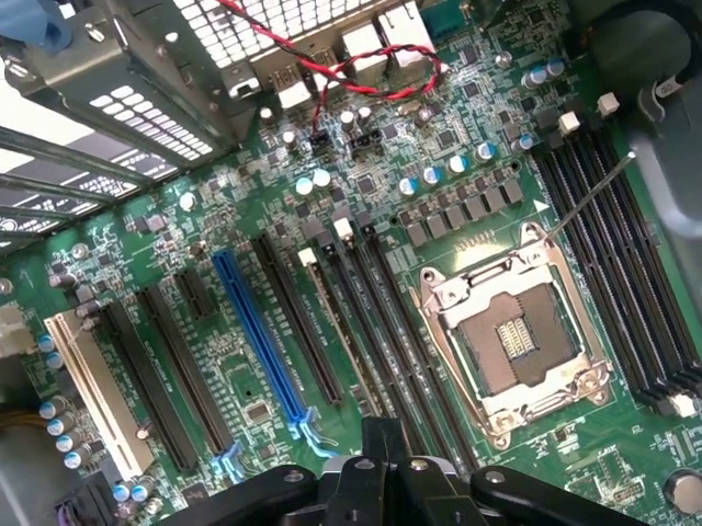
distance from the ram seen at (341,329) to the point at (143,20)? (in centimetres) Reply in plain English.
=> My estimate is 14.8 cm.
How far away from the viewer does the ram seen at (341,329) sit? (in centimetres) Reply in plain English.
=> Maybe 21.5 cm.
Farther one, the point at (139,315) or the point at (98,57)? Reply in plain English.
=> The point at (139,315) lies farther out.
In three-dimensional space, how far apart are the point at (55,36) and the point at (102,294)? (in centimetres) Reply in plain English.
=> 14.5 cm
If you measured from the camera, would the point at (512,258) or the point at (55,36) be closer? Reply in plain English.
=> The point at (55,36) is closer to the camera.
Report the depth value at the point at (143,20). (in centimetres) Reply in plain English.
=> The depth is 12.2 cm.
What's the camera depth reading for the point at (428,367)? (in centimetres) Reply in plain English.
=> I'd say 21.5 cm.
depth of the point at (102,294)
(in centimetres) Reply in plain English.
=> Looks like 21.3 cm.
